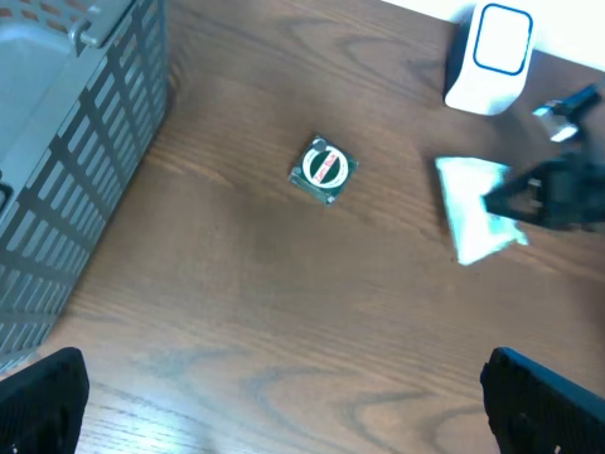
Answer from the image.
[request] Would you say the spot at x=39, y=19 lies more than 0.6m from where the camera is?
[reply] no
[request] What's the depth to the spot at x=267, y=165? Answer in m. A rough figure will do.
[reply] 0.51
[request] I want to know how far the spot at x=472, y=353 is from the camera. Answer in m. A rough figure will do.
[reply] 0.50
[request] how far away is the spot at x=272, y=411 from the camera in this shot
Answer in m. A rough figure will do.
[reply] 0.44
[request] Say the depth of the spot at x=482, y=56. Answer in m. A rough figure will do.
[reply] 0.53
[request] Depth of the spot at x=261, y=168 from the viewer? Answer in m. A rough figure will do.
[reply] 0.51
